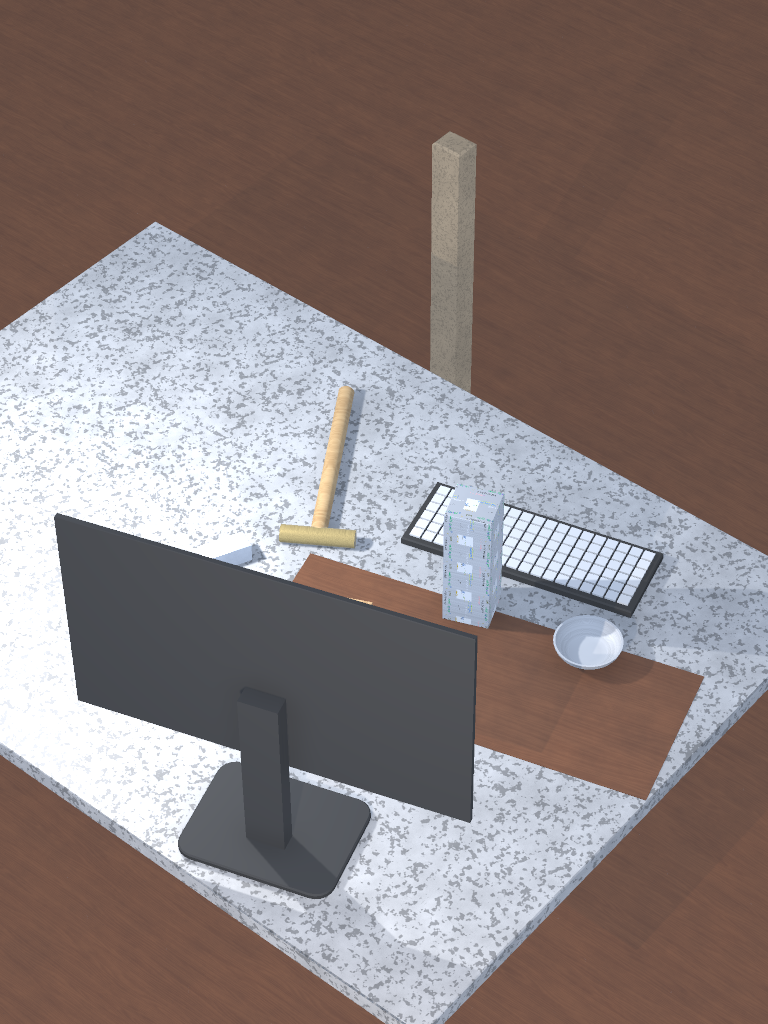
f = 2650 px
Prompt: Compared with the spot at x=474, y=964, is the hammer at x=327, y=487 farther from the camera? Yes or no?
Response: Yes.

Prompt: Please report the distance between the lens and the bowl at x=588, y=642. (Unit: m) Just the number.
Response: 3.71

Prompt: The keyboard at x=552, y=555 is it farther from camera than the spot at x=465, y=757? Yes or no?
Response: Yes.

Prompt: How far into the scene is the spot at x=225, y=630, counting from the camera in m? Just the number.
Response: 3.23

Prompt: is the spot at x=200, y=849 behind the spot at x=394, y=158 depth-wise
Yes or no?
Response: No.

Prompt: which one is more distant the spot at x=524, y=581 or the monitor at x=272, y=697
Response: spot at x=524, y=581

